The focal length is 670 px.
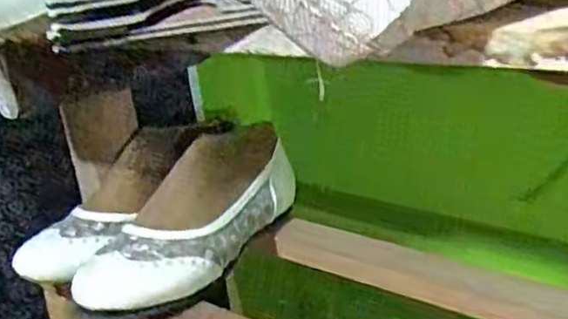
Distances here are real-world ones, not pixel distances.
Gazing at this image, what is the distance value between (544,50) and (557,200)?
44.0 centimetres

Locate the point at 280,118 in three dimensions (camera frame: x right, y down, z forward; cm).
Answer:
(-0.4, -5.3, 86.5)

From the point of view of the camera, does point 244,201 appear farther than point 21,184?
No

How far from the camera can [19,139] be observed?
1.988 ft

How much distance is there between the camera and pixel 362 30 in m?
0.243

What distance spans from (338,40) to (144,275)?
0.281 metres

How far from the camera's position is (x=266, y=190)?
0.579m

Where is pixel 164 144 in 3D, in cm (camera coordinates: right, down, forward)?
(-10.8, -1.4, 60.3)

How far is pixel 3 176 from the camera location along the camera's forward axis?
61.2 centimetres

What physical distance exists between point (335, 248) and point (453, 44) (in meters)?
0.323

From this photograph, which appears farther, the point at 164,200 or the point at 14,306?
the point at 14,306

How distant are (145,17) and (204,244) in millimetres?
198

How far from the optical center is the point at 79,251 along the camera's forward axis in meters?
0.527

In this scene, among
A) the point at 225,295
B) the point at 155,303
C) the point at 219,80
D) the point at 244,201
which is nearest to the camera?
the point at 155,303

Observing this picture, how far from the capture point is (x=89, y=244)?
1.744 ft

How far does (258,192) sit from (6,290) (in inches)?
10.67

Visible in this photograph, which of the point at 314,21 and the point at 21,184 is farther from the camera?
the point at 21,184

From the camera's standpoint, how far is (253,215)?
55.8cm

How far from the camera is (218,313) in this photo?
48.3 cm

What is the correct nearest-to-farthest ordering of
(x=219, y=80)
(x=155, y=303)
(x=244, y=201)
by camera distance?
(x=155, y=303), (x=244, y=201), (x=219, y=80)

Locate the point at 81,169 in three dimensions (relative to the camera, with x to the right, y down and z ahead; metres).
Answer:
(-0.185, 0.009, 0.614)

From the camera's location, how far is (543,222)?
2.185 feet
